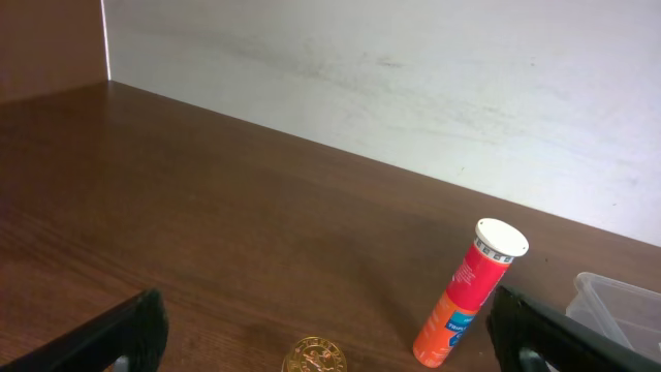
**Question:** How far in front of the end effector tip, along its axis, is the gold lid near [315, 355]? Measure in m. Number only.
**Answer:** 0.105

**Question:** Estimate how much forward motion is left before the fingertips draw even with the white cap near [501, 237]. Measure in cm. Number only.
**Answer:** 10.7

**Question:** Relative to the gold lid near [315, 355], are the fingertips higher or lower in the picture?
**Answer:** Higher.

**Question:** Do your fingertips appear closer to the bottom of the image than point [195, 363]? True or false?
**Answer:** False.

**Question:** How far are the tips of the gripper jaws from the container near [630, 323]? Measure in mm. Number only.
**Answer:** 325

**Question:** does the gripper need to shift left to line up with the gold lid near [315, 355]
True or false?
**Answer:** True.

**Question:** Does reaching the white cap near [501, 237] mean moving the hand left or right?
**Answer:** right

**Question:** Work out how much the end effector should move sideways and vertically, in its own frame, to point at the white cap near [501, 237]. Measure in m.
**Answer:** right by 0.109; down by 0.051

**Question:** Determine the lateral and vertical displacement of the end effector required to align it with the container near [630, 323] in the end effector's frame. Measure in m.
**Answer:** right by 0.253; down by 0.156

